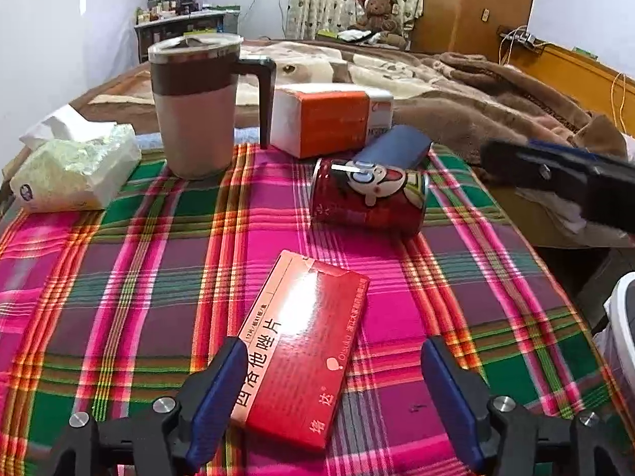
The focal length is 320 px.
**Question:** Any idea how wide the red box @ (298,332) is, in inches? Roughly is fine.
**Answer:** 2 inches

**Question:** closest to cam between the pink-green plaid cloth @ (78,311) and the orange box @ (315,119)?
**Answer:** The pink-green plaid cloth

